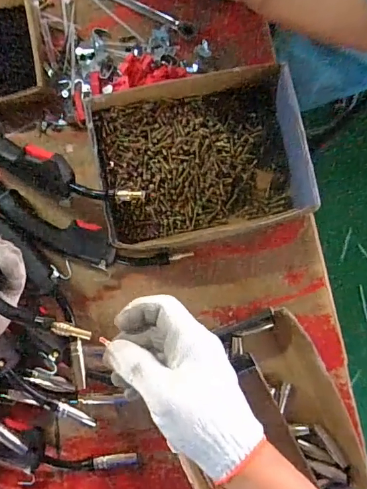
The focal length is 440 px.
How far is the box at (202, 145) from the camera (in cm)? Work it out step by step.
Edge pixels: (99, 176), (305, 133)
Actual span ≈ 26.0 cm
Span in the image = sqrt((305 - 99)^2 + (176 - 133)^2) = 210 px
Distance = focal length * actual span / span in the image = 440 * 26.0 / 210 = 54.5 cm
